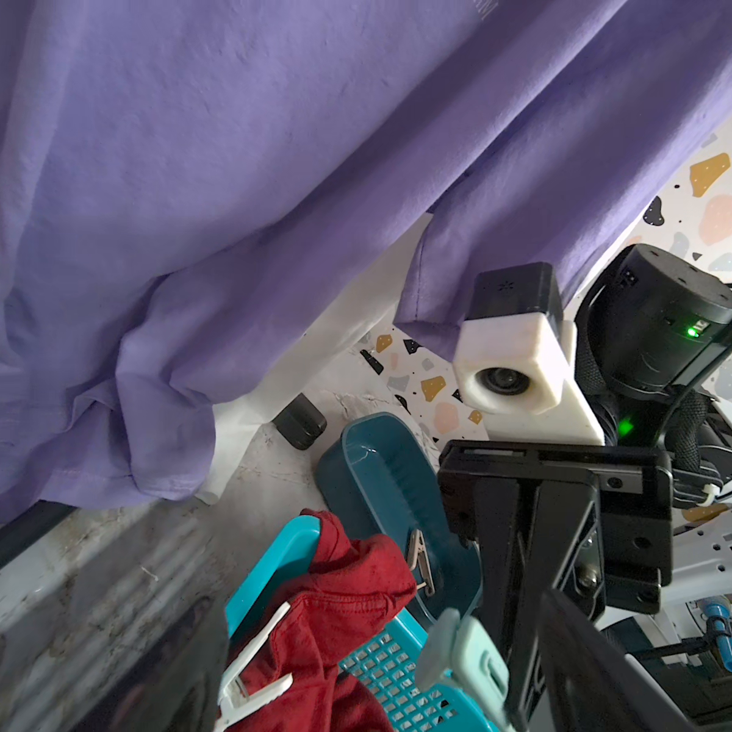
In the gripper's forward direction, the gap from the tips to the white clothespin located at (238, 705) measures 6 cm.
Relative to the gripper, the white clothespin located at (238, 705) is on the left.
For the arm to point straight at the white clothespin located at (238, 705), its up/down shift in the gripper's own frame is 16 cm down.
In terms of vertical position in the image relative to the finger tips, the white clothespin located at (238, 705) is further down.
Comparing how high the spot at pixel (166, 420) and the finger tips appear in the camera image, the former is higher.
